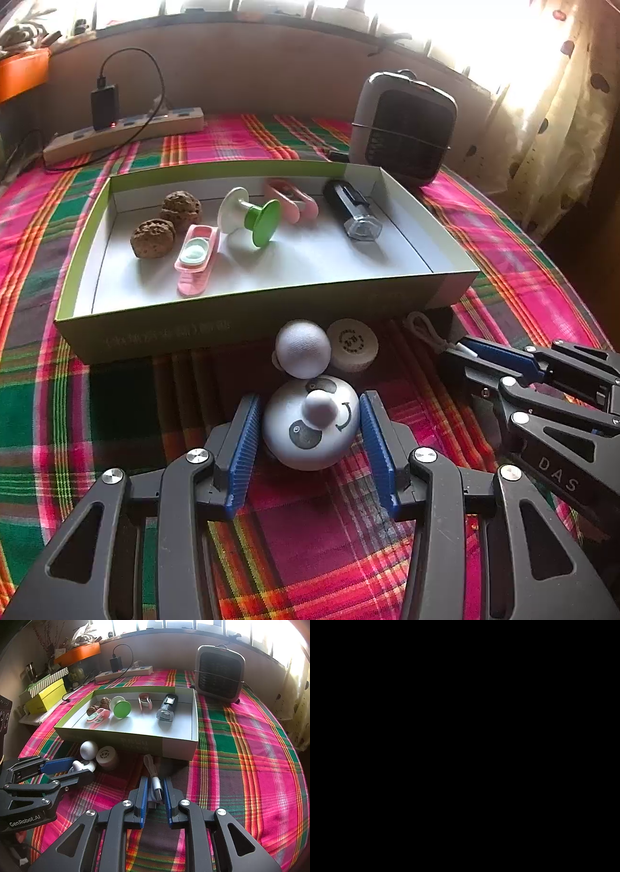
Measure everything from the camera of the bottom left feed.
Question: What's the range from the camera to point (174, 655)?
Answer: Depth: 41.6cm.

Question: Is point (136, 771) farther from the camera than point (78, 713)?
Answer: No.

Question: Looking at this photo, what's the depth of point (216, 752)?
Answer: Estimated at 14.9cm.

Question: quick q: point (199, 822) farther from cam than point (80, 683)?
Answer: No.

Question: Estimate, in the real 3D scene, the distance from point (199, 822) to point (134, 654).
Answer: 66.5cm

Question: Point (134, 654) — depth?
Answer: Estimated at 44.9cm.

